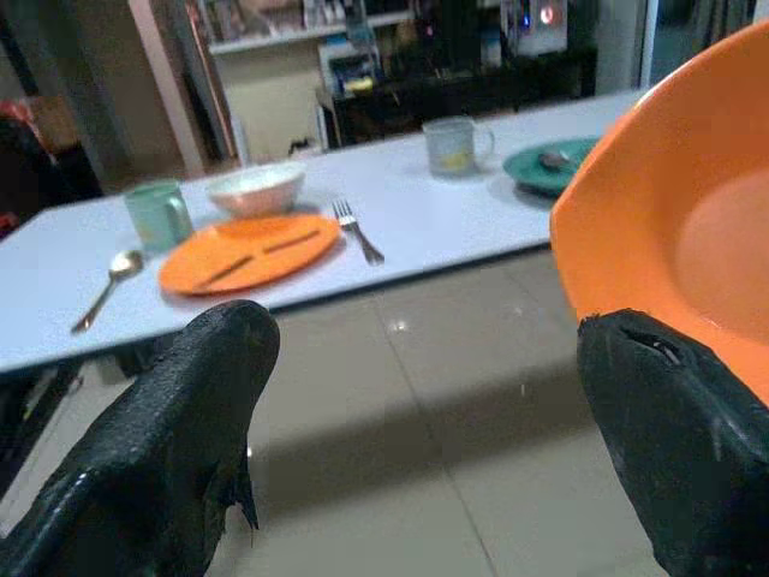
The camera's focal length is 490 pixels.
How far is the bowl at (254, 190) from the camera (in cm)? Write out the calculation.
Physical span ≈ 12.6 cm
Opposite edges: (209, 197), (300, 185)
Apparent span = √((300 - 209)² + (197 - 185)²) = 92 px
Distance = focal length × physical span / apparent span = 490 × 12.6 / 92 = 67.1 cm
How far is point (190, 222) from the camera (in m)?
0.67
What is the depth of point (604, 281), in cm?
20.5
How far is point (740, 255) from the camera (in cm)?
20.1
